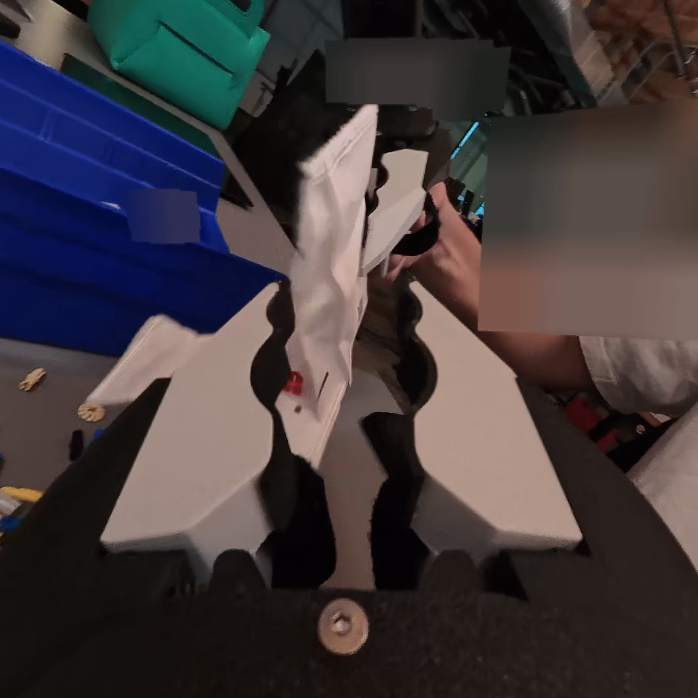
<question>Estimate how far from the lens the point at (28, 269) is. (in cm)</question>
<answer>21.2 cm</answer>
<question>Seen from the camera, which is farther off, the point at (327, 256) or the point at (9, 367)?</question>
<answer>the point at (9, 367)</answer>
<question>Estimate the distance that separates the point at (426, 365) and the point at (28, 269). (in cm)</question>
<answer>21.7 cm</answer>
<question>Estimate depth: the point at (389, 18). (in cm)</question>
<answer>22.6 cm</answer>
